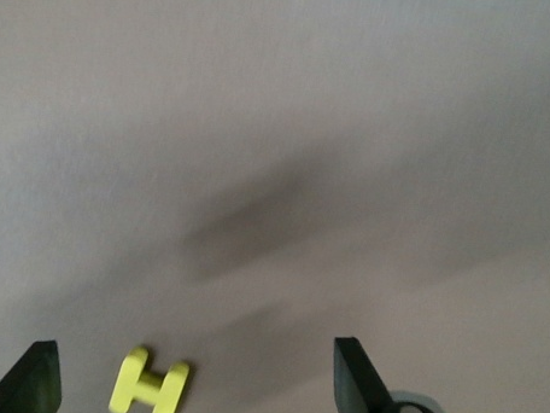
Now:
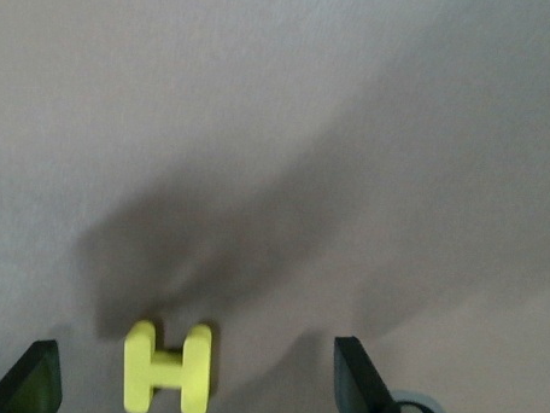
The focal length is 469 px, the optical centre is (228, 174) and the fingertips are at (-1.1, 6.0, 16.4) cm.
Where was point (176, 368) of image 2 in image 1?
[156, 390]
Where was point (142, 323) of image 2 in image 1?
[139, 349]
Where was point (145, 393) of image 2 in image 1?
[128, 401]
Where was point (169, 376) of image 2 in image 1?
[149, 394]
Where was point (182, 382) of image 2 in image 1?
[158, 401]
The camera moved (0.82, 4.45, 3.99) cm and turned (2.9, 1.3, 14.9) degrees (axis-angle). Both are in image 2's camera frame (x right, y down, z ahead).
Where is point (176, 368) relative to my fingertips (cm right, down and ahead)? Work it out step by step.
In image 1: (156, 390)
Lens distortion: small
Corrected for the turn = (156, 390) rotated by (-2.9, -1.3, -14.9) degrees = (206, 433)
Parallax in y = 433 − 368 = 65 px
Pixels from centre = 433 − 174 = 259 px
Depth = (focal length × move down − pixels from centre × move ahead) / parallax = (469 × 4.45 − 259 × 3.99) / 65 = (2087.05 − 1033.41) / 65 = 1053.64 / 65 = 16.2 cm
Right of the camera = (x − centre x) × depth / focal length = (176 − 228) × 16.2 / 469 = -1.8 cm
Down from the camera = (y − centre y) × depth / focal length = (368 − 174) × 16.2 / 469 = 6.7 cm
Offset = (right, down, depth) − fingertips = (-1.8, 6.7, 16.2) − (-1.1, 6.0, 16.4) = (-0.7, 0.7, -0.2) cm
Is that point where the fingertips would close? yes
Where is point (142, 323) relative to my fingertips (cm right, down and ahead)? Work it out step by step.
In image 1: (139, 349)
Lens distortion: small
Corrected for the turn = (139, 349) rotated by (-2.9, -1.3, -14.9) degrees = (178, 396)
Parallax in y = 396 − 323 = 73 px
Pixels from centre = 396 − 174 = 222 px
Depth = (focal length × move down − pixels from centre × move ahead) / parallax = (469 × 4.45 − 222 × 3.99) / 73 = (2087.05 − 885.78) / 73 = 1201.27 / 73 = 16.5 cm
Right of the camera = (x − centre x) × depth / focal length = (142 − 228) × 16.5 / 469 = -3.0 cm
Down from the camera = (y − centre y) × depth / focal length = (323 − 174) × 16.5 / 469 = 5.2 cm
Offset = (right, down, depth) − fingertips = (-3.0, 5.2, 16.5) − (-1.1, 6.0, 16.4) = (-1.9, -0.8, 0.1) cm
Is that point where the fingertips would close? yes
